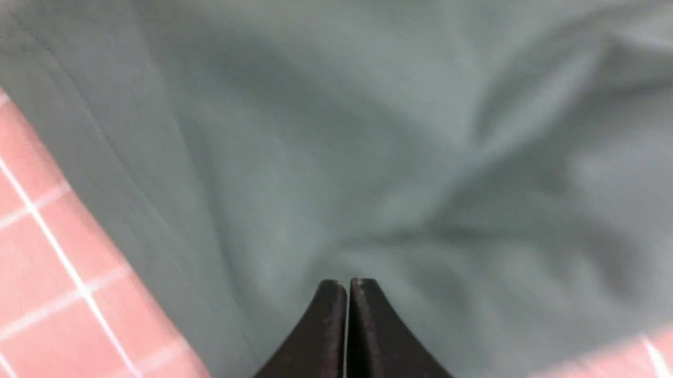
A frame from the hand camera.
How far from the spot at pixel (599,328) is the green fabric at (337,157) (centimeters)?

12.2 centimeters.

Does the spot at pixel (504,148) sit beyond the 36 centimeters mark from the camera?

No.

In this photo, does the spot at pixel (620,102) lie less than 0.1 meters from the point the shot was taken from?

No.

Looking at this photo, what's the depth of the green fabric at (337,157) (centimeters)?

17.3 centimeters.

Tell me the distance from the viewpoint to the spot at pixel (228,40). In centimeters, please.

16.5 centimeters.

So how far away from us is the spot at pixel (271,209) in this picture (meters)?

0.176 meters.

